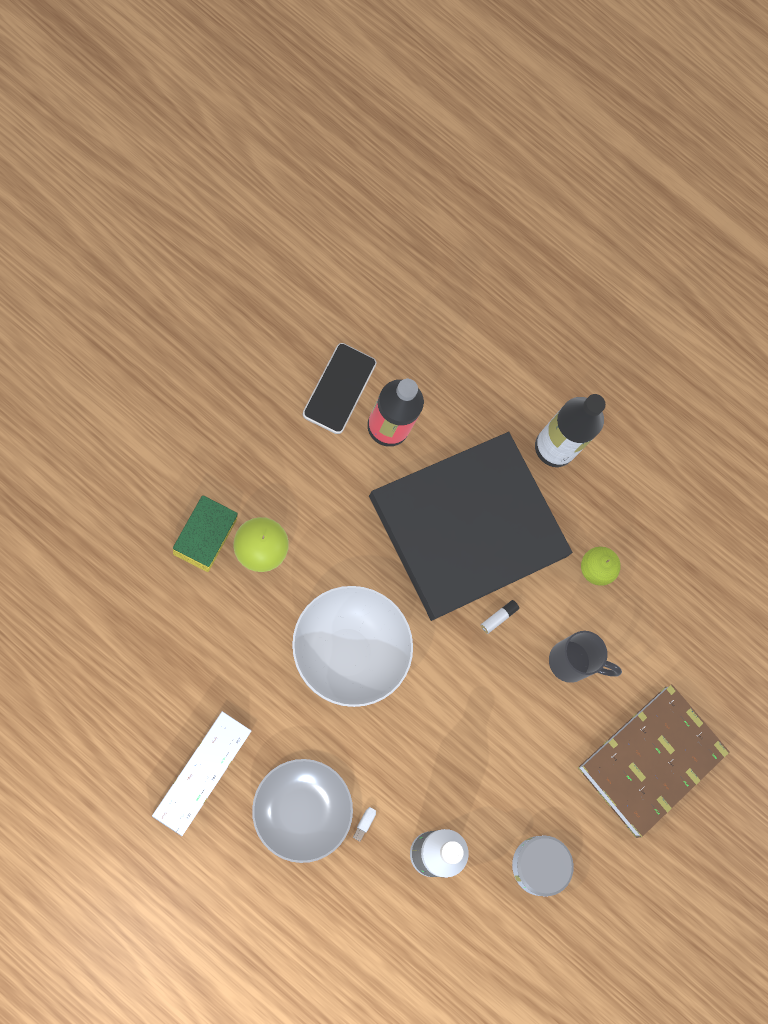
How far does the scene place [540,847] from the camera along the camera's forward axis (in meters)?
1.817

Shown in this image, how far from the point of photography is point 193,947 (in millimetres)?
1732

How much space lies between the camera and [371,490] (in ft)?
6.429

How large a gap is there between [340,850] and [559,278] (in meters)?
1.008

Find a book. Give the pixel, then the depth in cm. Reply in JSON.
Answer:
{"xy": [653, 760], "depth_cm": 189.2}

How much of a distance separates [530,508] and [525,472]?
5.9 centimetres

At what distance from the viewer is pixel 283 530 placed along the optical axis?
186.0 cm

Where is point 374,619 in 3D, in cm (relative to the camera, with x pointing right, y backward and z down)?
(-1.4, -188.7, 16.3)

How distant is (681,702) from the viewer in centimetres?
192.5

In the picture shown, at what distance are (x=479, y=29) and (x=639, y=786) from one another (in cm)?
134.2

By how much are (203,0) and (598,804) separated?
1492mm

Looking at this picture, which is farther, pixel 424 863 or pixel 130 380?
pixel 130 380

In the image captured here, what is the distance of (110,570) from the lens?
1.856 meters

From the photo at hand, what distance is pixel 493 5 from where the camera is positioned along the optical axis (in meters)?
2.252

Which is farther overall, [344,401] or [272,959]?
[344,401]

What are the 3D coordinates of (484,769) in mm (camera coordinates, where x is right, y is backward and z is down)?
(151, -1870, 386)

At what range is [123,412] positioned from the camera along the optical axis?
1.926 meters

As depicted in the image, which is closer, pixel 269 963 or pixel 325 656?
pixel 269 963

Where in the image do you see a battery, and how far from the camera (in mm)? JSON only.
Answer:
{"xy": [499, 616], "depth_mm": 1920}
